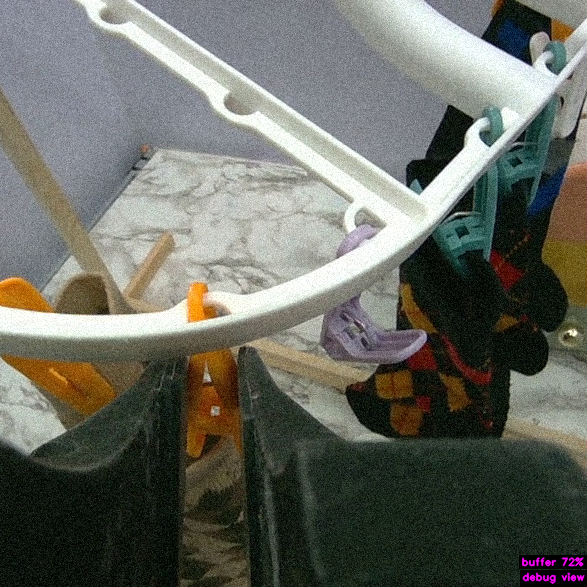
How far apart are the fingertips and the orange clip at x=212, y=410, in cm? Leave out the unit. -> 1.6
